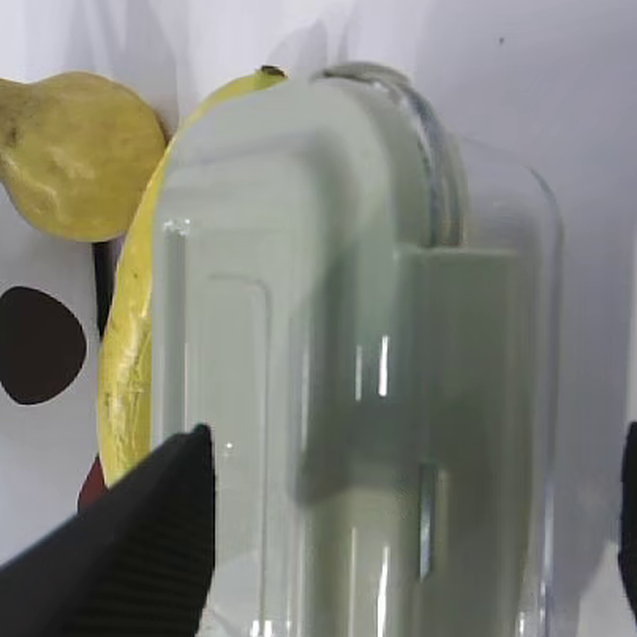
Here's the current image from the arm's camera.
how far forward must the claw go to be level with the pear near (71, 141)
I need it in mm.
205
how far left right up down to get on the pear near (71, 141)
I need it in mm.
left by 127, then up by 9
